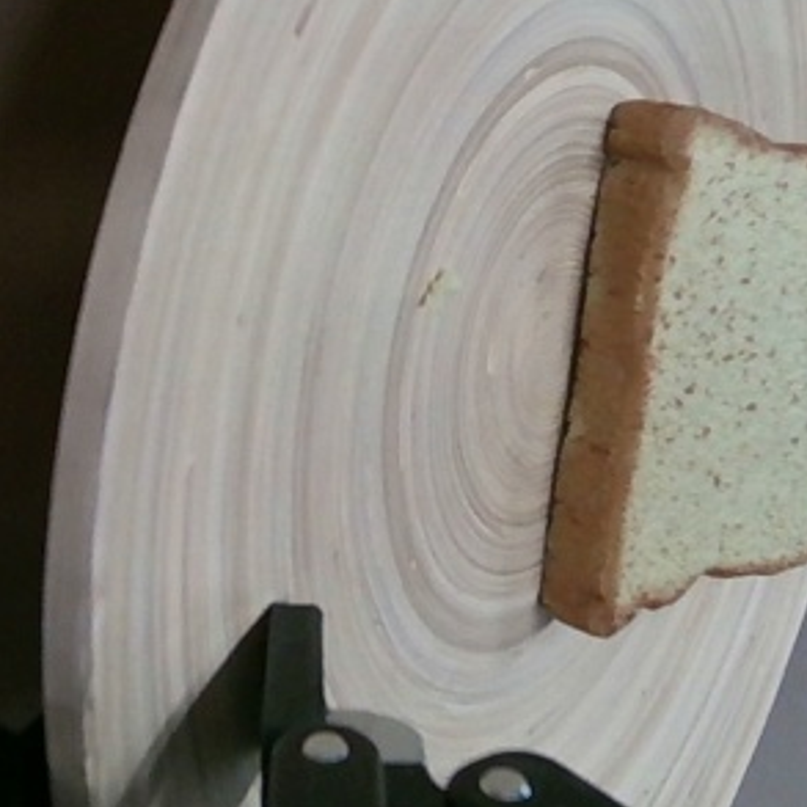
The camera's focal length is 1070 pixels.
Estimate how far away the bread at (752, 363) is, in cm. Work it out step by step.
Actual span ≈ 10.0 cm
Edges: (721, 575), (784, 147)
Span in pixels = √((784 - 721)² + (575 - 147)²) = 433 px
Depth = focal length × actual span / span in pixels = 1070 × 10.0 / 433 = 24.7 cm
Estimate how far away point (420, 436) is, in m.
0.19
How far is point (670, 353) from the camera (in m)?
0.22
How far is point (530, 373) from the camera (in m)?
0.22
